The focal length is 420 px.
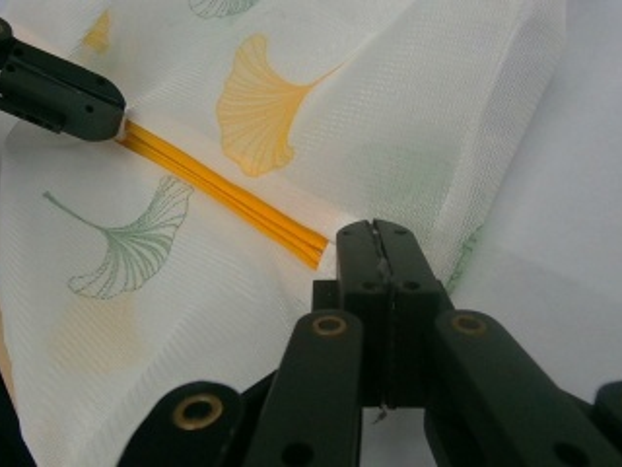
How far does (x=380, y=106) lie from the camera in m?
0.11

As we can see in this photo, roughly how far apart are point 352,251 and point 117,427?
0.09m

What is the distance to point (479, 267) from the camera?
0.08 m

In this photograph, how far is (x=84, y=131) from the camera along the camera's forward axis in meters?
0.17

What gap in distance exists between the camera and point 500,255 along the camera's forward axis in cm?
8.7

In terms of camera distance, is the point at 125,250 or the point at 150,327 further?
the point at 125,250

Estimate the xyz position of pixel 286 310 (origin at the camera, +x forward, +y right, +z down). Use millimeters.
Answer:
(104, -6, 19)

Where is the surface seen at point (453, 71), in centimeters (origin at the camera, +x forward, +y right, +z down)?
(11.4, 4.0, -4.5)

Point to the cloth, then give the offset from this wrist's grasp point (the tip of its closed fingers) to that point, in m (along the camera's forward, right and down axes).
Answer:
(389,107), offset (-0.001, 0.005, -0.040)

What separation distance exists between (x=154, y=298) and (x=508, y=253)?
0.11 m

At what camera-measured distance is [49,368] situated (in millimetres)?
149

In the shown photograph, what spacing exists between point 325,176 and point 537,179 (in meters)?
0.05

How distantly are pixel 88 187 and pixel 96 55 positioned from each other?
0.284ft

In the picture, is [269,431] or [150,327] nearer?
[269,431]

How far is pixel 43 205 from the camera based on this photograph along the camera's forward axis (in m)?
0.20

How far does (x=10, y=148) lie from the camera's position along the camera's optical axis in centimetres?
23.0

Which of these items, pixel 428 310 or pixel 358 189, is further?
pixel 358 189

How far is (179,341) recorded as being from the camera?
118 millimetres
